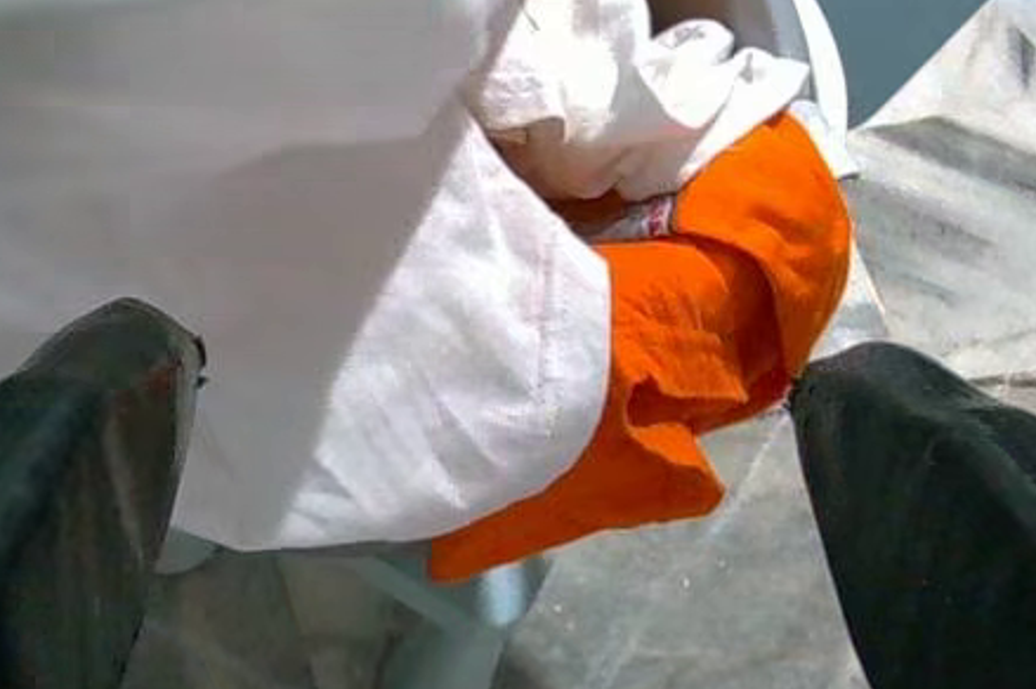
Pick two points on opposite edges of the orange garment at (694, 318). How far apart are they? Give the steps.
Real span ≈ 15.2 cm
Edge pixels: (570, 539), (801, 130)
Span in the image = √((801 - 570)² + (539 - 130)²) = 470 px
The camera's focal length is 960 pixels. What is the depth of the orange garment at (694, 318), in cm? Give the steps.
Depth = focal length · real span / span in the image = 960 · 15.2 / 470 = 31.0 cm
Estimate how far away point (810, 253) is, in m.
0.291
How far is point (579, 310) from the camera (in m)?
0.254
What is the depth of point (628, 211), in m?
0.325
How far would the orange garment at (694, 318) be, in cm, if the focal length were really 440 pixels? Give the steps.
Depth = focal length · real span / span in the image = 440 · 15.2 / 470 = 14.2 cm
